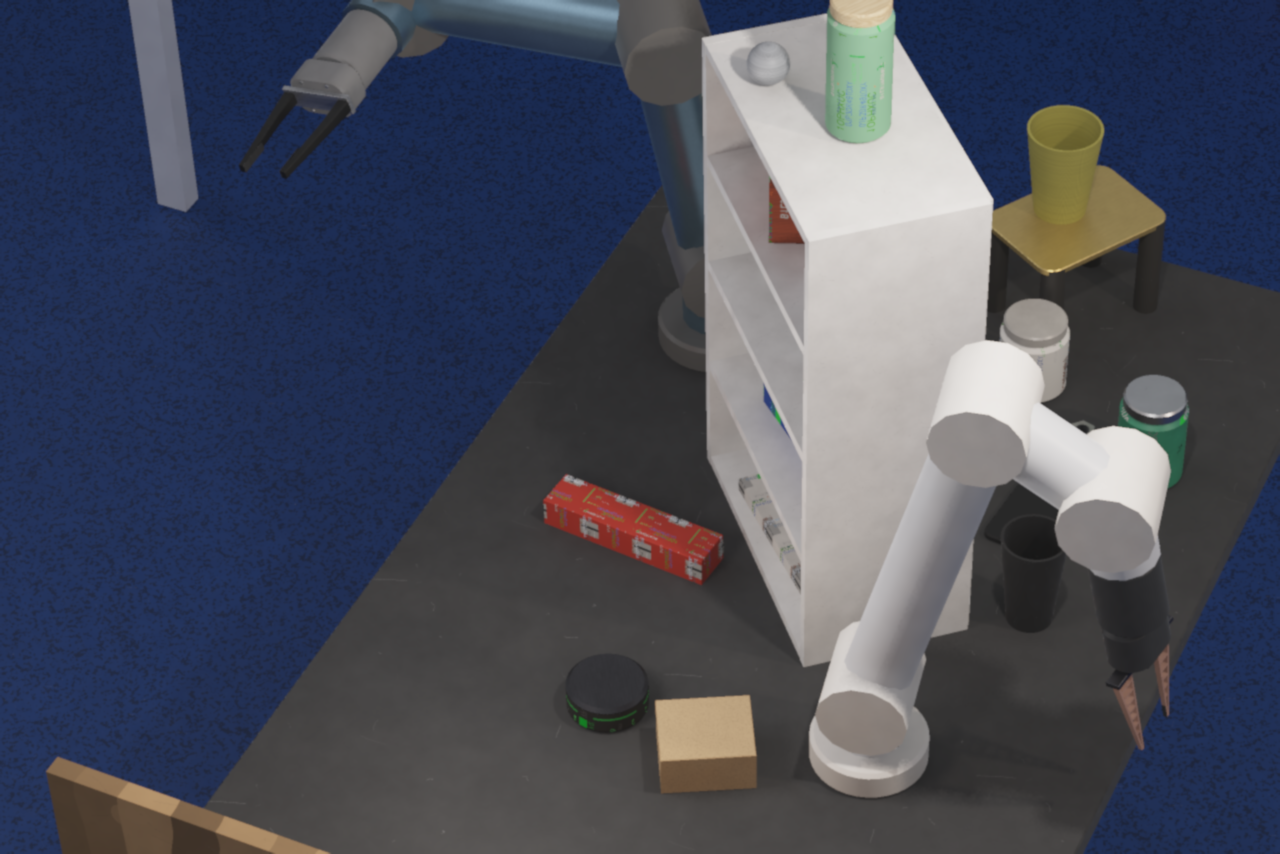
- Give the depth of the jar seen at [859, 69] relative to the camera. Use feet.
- 10.9 feet
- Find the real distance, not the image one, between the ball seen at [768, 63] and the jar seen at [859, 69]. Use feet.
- 0.4 feet
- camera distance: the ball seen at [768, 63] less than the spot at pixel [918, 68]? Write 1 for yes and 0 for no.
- 1
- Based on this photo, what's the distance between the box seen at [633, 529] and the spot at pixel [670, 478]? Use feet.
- 0.4 feet
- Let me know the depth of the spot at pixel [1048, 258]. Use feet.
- 13.0 feet
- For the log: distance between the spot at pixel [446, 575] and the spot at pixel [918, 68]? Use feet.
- 7.2 feet
